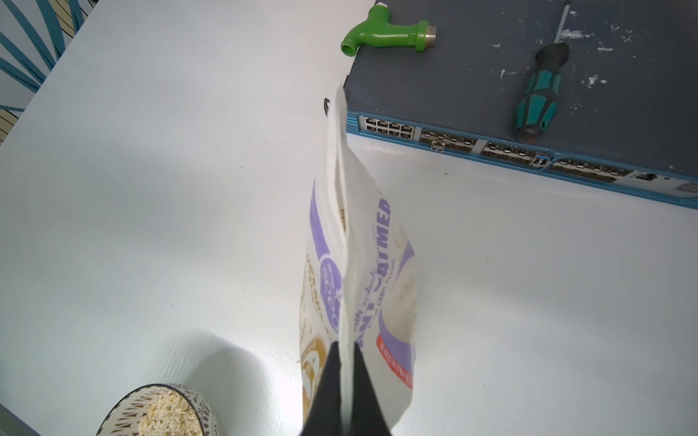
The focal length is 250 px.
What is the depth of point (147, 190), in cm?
35.1
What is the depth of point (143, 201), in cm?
34.7
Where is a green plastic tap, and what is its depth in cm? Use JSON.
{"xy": [389, 38], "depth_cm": 27.8}
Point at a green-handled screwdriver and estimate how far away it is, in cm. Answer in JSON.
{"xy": [540, 101], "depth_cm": 21.6}
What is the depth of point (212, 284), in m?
0.298
